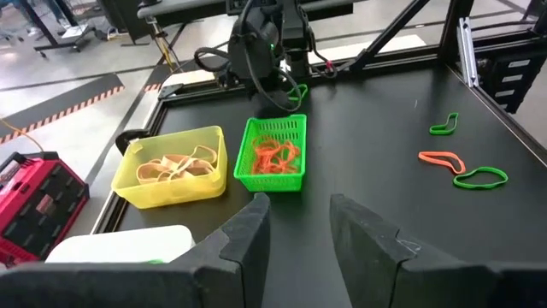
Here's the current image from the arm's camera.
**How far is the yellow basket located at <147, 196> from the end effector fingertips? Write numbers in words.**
forty-three centimetres

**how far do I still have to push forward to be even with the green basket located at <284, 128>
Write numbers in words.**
forty-two centimetres

